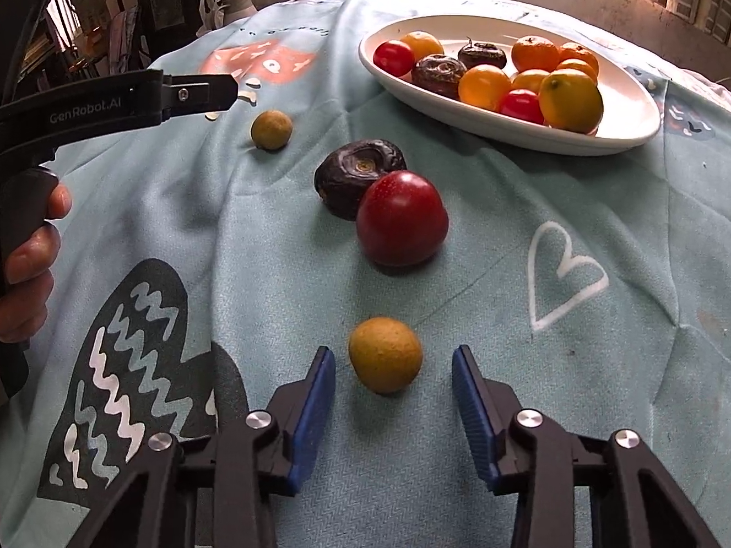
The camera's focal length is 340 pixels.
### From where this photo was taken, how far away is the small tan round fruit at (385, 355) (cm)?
Roughly 10.8 cm.

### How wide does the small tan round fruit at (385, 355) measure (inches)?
Roughly 1.0 in.

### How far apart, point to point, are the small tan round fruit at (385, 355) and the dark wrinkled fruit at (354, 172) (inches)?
Roughly 3.7 in.

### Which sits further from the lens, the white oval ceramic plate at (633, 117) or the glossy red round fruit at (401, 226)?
The white oval ceramic plate.

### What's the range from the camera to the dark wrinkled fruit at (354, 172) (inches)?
Roughly 6.3 in.

